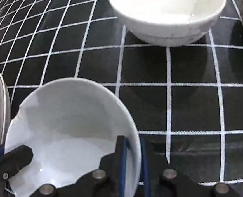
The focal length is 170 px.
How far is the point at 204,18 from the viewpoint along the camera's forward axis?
105mm

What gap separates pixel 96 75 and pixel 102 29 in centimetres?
6.4

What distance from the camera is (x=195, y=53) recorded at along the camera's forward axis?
15.7cm

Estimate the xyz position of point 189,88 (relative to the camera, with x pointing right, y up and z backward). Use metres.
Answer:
(0.062, 0.009, -0.147)

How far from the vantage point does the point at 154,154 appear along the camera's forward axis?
0.312 ft

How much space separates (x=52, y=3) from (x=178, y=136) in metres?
0.28

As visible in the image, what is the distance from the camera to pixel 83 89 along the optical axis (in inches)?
4.83

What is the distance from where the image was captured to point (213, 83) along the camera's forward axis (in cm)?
14.3

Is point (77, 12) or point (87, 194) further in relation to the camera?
point (77, 12)

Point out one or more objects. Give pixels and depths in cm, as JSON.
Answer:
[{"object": "plain white deep bowl", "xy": [76, 119], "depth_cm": 13.5}]

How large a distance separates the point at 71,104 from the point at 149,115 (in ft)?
0.22

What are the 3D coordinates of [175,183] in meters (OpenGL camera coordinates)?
(0.024, -0.039, -0.068)

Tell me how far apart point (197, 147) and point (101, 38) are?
6.09 inches

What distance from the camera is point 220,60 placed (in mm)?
148

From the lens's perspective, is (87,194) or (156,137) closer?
(87,194)

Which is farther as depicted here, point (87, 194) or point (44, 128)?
point (44, 128)

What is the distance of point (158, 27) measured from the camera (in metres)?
0.12

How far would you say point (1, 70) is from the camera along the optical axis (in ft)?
0.74
